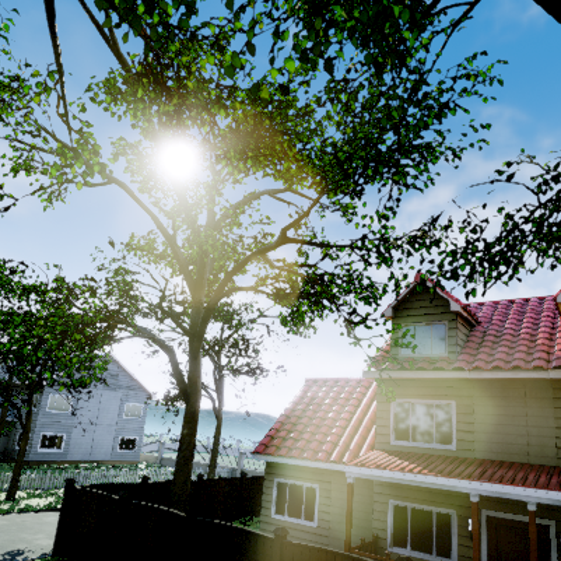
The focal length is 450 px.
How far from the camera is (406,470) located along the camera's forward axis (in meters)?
11.0

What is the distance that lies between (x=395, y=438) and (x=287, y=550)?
5.57 metres

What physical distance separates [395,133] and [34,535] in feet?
60.1

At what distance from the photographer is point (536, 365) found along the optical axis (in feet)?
37.0

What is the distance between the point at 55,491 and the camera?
24.3 m

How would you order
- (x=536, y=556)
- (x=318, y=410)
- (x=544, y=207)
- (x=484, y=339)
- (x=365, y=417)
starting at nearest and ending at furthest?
(x=544, y=207) < (x=536, y=556) < (x=484, y=339) < (x=365, y=417) < (x=318, y=410)

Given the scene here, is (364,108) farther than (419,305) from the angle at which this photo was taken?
No

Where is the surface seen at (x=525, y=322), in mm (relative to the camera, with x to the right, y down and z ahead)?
(7883, 1399, 13970)

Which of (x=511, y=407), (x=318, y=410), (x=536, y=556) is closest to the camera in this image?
(x=536, y=556)

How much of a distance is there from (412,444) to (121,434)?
33.9 metres

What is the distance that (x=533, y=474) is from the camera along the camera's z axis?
10152mm

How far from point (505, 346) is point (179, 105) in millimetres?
11154

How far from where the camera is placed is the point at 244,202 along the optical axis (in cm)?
1926

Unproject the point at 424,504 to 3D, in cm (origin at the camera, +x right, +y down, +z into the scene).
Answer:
(418, 648, 1227)

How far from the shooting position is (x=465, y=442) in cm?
1218

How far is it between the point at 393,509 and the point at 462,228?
28.4 feet

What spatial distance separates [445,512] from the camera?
1190 cm

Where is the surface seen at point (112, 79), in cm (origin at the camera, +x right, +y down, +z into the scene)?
(-381, -456, 1084)

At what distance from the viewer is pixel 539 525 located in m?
10.6

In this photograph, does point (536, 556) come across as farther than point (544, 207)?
Yes

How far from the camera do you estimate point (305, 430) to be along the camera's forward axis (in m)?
17.0

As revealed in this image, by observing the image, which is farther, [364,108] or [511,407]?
[511,407]

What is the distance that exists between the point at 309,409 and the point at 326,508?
4.08 meters
